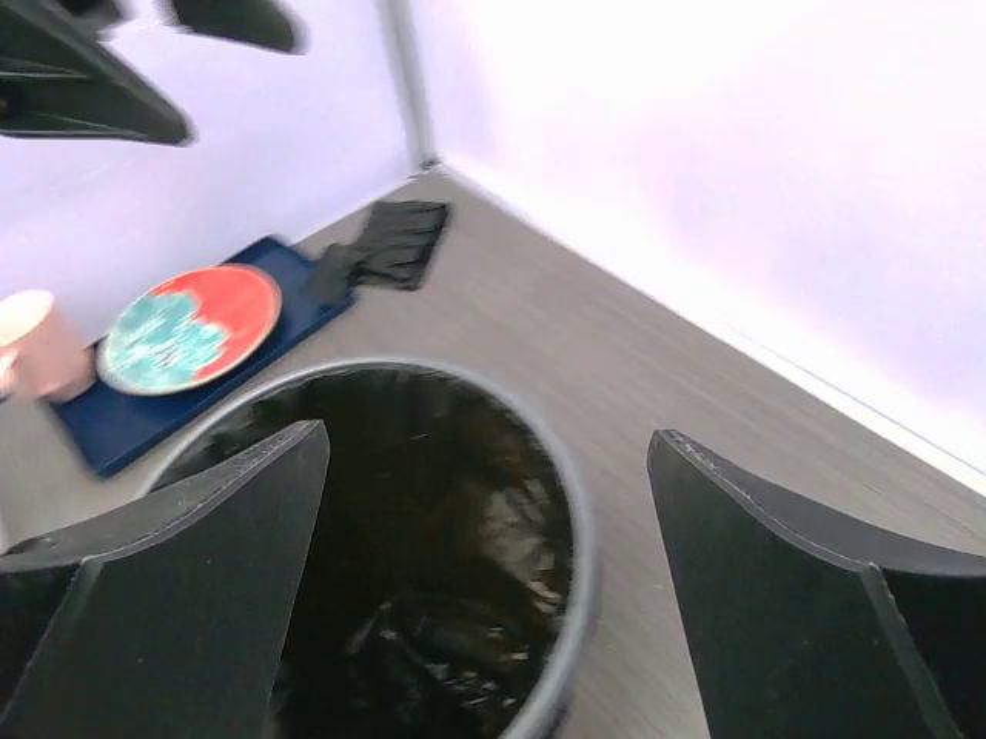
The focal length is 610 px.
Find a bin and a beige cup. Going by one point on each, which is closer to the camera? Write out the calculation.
Bin: pixel (447, 599), depth ~ 45.7 cm
Beige cup: pixel (46, 362), depth ~ 66.4 cm
Comparison: 45.7 < 66.4
Closer to the camera: bin
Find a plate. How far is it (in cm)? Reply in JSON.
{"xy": [196, 324], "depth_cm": 76.9}
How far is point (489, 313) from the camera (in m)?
0.739
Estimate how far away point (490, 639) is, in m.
0.414
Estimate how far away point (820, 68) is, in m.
0.471
